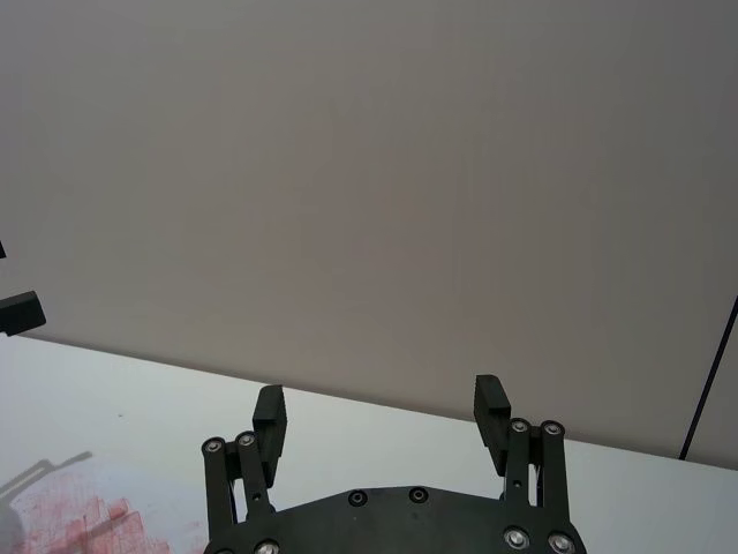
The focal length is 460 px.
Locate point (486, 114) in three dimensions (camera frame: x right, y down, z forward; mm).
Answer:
(84, -115, 321)

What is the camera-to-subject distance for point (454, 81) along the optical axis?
317mm

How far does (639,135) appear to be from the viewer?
11.79 inches

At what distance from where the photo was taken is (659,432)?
1.257 ft

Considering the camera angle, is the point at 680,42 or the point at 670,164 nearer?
the point at 680,42

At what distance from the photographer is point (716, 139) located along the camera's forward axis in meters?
0.29

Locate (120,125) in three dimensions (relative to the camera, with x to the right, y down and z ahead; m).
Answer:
(-0.223, -0.137, 0.406)

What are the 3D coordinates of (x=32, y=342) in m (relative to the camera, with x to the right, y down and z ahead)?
(-0.398, 0.077, 0.534)

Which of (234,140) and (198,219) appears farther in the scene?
(198,219)

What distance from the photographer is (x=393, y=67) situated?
12.78 inches

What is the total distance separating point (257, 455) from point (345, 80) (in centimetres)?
28.5

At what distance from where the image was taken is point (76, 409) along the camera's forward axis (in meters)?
0.43

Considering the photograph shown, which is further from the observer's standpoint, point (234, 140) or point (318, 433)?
point (318, 433)

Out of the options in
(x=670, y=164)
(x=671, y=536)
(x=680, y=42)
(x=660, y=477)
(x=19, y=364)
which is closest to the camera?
(x=680, y=42)

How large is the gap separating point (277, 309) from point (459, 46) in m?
0.28

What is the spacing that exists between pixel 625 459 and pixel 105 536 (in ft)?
1.34

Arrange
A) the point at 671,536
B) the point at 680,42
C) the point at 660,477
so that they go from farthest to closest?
1. the point at 660,477
2. the point at 671,536
3. the point at 680,42

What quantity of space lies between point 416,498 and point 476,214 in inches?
10.96

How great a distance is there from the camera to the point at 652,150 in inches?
11.86

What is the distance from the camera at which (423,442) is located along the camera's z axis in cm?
40.3

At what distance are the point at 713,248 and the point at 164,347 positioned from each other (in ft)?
1.69

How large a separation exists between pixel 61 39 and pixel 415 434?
1.523 feet

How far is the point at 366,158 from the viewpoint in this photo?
0.36m
